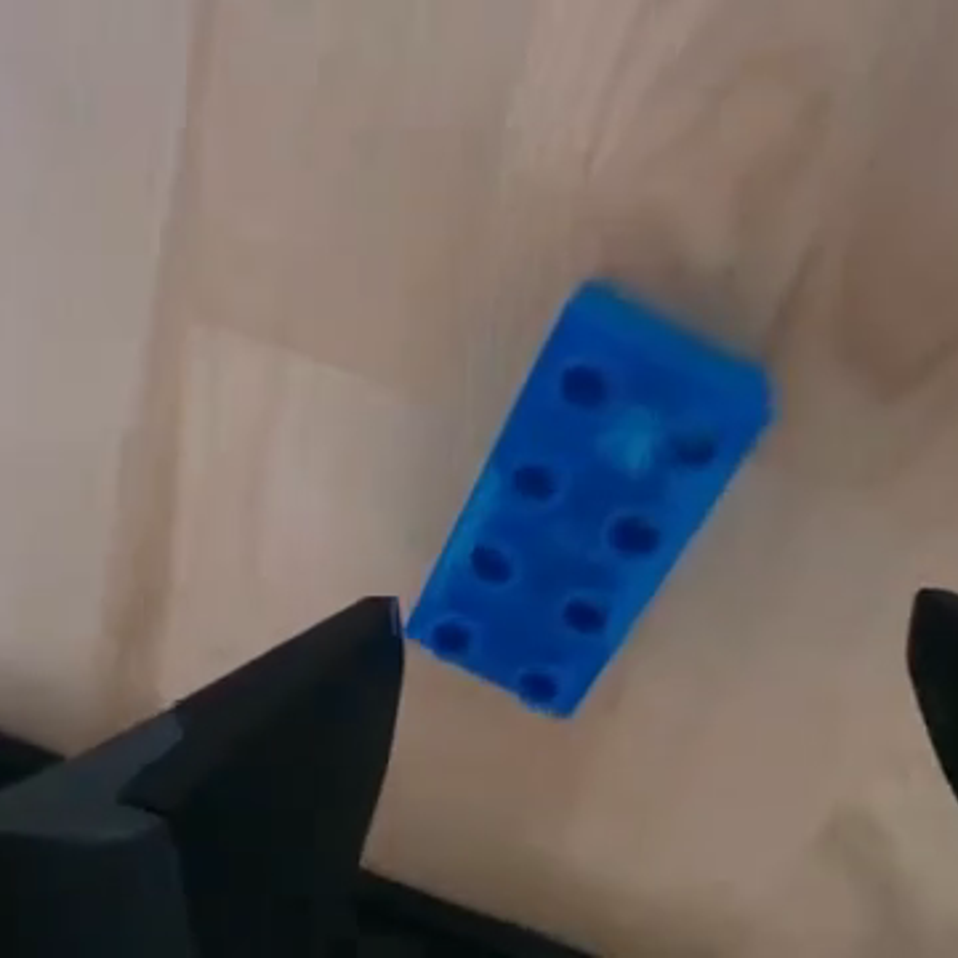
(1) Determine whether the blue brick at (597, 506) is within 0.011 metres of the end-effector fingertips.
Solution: no
